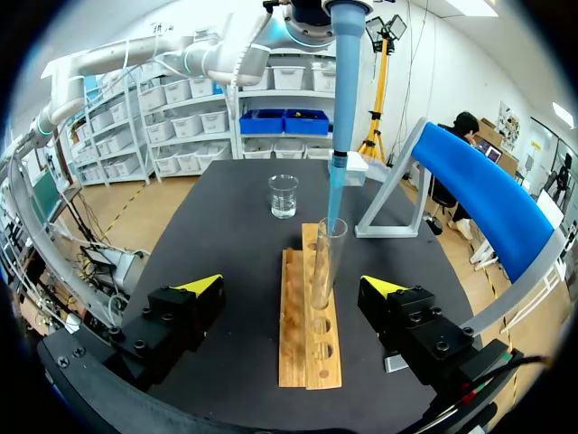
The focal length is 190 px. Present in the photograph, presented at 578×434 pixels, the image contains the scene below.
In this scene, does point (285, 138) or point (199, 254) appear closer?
point (199, 254)

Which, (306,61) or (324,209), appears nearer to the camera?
(324,209)

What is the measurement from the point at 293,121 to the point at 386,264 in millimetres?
1571

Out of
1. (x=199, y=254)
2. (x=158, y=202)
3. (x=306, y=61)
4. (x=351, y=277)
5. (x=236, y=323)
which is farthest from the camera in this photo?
(x=158, y=202)

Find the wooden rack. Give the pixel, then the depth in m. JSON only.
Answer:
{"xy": [307, 347], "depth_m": 0.160}

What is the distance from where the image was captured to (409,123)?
202.7 centimetres

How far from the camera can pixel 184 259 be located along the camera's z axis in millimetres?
339

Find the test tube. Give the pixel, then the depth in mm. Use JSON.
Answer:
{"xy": [325, 262], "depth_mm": 140}

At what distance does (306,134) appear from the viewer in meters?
1.70

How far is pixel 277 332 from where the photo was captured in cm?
24.4

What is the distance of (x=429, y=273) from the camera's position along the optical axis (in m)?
0.31

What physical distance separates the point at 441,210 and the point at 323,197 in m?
2.08

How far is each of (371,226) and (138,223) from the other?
204.2 cm

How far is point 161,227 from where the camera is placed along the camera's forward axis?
1.45 metres

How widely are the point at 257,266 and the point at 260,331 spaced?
126 millimetres

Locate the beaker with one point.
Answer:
[282, 193]

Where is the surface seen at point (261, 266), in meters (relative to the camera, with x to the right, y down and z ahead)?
(-0.058, 0.102, 0.340)

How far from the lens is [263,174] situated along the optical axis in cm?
61.4

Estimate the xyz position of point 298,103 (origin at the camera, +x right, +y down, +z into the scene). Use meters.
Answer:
(0.066, -1.291, 2.039)

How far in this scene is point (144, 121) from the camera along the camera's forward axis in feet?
5.00
